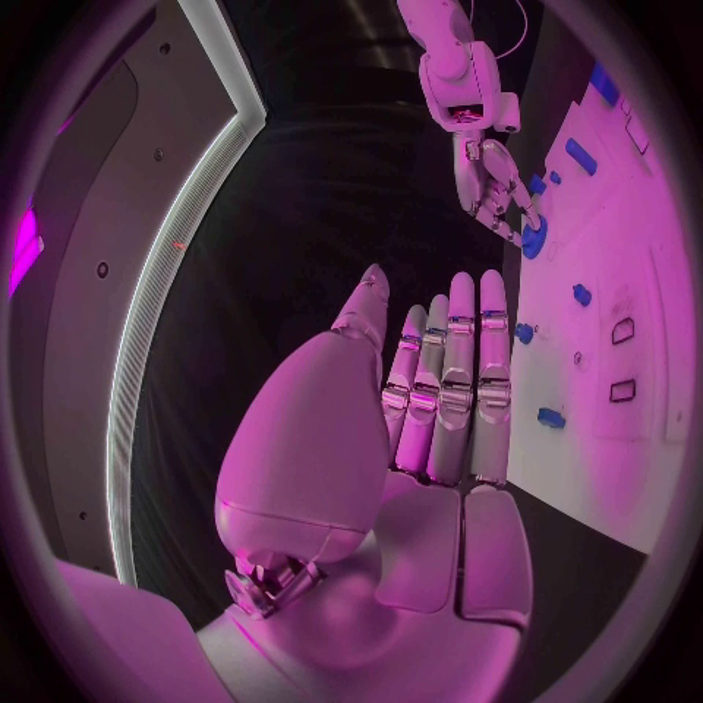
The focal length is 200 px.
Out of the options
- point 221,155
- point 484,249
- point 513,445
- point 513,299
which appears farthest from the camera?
point 221,155

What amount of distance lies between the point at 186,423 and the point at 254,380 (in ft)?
1.619

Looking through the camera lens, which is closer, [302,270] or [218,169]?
[302,270]

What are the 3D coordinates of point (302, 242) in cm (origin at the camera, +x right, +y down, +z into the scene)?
(-20.5, -33.5, 71.0)

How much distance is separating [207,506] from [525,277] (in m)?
1.211

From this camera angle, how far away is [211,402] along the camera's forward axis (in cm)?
71.1

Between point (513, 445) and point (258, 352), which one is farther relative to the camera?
point (258, 352)

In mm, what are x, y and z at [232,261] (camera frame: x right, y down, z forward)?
(-592, -344, 812)

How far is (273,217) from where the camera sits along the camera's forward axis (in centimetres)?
78.7

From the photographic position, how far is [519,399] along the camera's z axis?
201 mm

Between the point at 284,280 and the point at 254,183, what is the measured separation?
26.29 inches

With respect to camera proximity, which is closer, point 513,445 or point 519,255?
point 513,445

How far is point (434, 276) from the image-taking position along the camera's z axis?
0.564m

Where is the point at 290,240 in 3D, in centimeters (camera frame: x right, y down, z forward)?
(-25.9, -35.3, 72.8)

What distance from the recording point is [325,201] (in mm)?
720

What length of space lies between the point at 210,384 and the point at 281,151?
1.087 metres

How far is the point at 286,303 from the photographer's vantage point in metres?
0.682

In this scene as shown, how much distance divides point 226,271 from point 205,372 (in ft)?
1.290

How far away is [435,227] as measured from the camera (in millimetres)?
587

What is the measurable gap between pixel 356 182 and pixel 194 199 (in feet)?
3.795

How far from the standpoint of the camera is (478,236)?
547mm

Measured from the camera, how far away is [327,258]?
66.7cm

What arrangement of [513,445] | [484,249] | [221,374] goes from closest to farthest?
1. [513,445]
2. [484,249]
3. [221,374]
